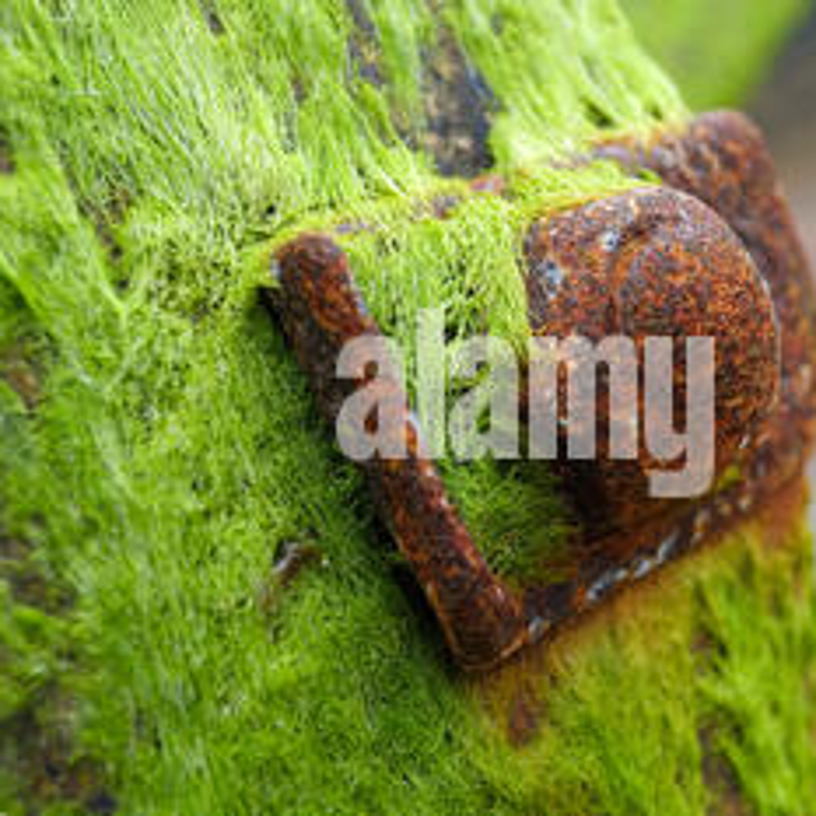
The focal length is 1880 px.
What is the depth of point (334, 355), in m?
0.273
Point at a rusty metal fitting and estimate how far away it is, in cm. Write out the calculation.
Pixel: (593, 295)
Opposite edges: (404, 555), (782, 211)
Span in the image = √((782 − 404)² + (555 − 211)²) = 511 px
True span ≈ 8.0 cm
Depth = focal length × true span ÷ span in the image = 1880 × 8.0 ÷ 511 = 29.4 cm
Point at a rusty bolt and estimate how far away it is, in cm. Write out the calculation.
Pixel: (642, 302)
Opposite edges: (635, 190), (670, 509)
Span in the image = √((670 − 635)² + (509 − 190)²) = 321 px
True span ≈ 5.0 cm
Depth = focal length × true span ÷ span in the image = 1880 × 5.0 ÷ 321 = 29.3 cm
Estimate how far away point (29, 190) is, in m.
0.264
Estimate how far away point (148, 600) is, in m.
0.267
